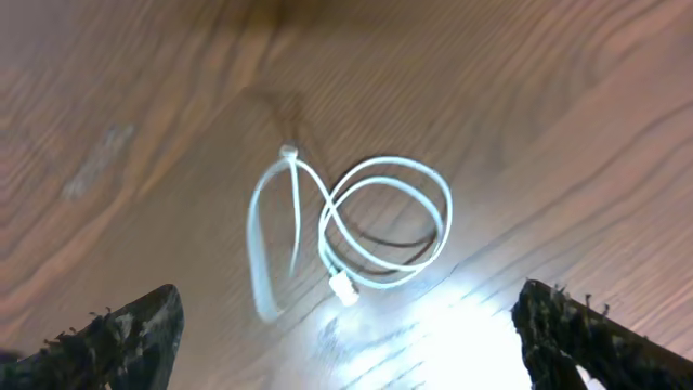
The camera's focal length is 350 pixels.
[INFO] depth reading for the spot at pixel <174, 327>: 3.6 inches
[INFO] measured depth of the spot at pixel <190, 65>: 10.5 inches
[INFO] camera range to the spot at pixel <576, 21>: 9.8 inches
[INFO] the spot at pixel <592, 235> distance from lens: 10.6 inches
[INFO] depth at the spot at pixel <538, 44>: 9.9 inches
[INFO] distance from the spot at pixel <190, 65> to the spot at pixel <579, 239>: 12.9 inches
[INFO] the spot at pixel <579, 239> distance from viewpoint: 10.6 inches
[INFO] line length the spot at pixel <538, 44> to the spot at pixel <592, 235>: 5.9 inches
